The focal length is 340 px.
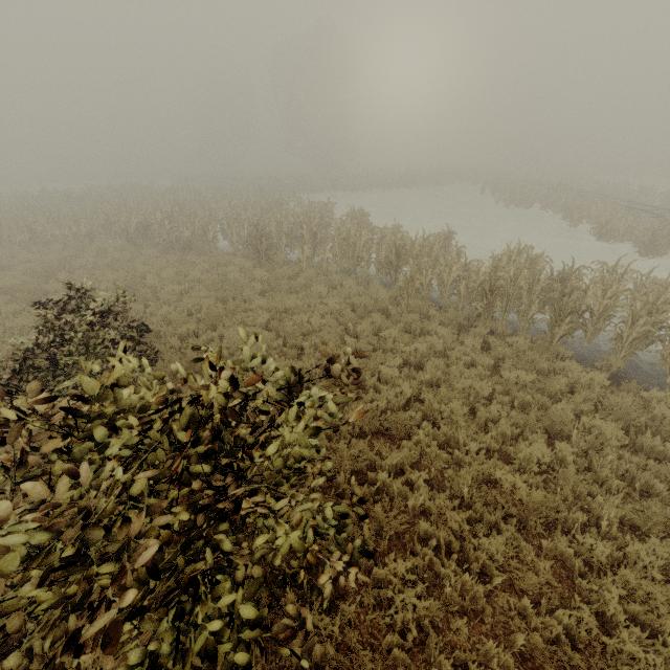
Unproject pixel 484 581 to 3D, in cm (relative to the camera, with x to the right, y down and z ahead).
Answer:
(191, 316, 429)

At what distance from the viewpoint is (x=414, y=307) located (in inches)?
408

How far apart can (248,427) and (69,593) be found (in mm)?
1971

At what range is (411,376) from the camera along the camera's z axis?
7688 millimetres

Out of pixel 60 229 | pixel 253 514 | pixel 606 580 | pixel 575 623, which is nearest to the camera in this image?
pixel 253 514

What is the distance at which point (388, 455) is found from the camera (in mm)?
5691

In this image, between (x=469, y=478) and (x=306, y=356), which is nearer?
(x=469, y=478)

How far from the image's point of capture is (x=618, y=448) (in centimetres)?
577

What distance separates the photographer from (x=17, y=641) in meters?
3.57

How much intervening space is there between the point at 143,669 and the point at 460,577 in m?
3.69

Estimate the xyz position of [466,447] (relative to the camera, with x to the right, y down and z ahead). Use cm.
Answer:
(229, 196, 583)

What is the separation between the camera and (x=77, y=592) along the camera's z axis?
71.5 inches

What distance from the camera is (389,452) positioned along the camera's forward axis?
6.03 meters

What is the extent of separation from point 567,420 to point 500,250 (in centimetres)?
1454

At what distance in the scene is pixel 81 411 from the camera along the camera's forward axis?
234cm

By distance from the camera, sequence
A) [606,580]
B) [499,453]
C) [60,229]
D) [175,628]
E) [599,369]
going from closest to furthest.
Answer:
[175,628] → [606,580] → [499,453] → [599,369] → [60,229]

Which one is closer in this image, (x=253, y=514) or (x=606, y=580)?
(x=253, y=514)

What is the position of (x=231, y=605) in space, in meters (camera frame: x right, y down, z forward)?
(-0.70, 1.83, 2.26)

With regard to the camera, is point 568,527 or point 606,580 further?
point 568,527

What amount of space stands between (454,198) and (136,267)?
3184 cm

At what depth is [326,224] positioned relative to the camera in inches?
755

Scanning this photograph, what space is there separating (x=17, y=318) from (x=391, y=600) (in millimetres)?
11985
